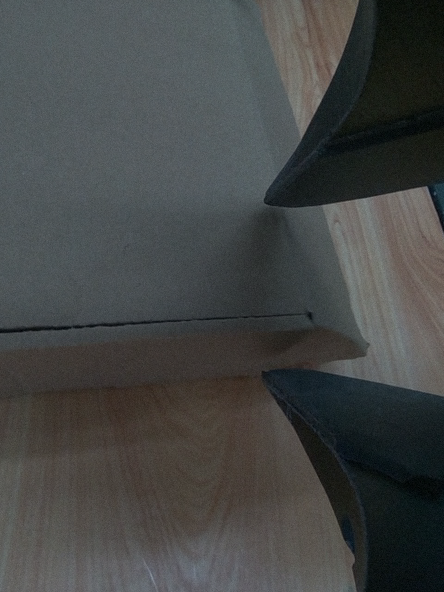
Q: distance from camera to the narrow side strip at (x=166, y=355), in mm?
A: around 135mm
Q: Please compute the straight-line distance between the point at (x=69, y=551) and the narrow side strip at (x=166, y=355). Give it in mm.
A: around 79mm
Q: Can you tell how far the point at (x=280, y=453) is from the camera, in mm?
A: around 175mm
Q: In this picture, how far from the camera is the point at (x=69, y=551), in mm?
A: around 143mm
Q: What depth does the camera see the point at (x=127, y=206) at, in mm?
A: around 139mm
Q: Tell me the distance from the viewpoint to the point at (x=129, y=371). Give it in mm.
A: around 145mm
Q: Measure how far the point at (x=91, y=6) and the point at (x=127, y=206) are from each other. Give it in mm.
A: around 119mm
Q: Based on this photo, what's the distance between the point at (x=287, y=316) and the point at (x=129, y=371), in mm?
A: around 59mm
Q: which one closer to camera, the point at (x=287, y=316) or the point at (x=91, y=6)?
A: the point at (x=287, y=316)
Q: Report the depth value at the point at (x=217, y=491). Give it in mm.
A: around 162mm
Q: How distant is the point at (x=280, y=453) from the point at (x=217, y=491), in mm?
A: around 32mm
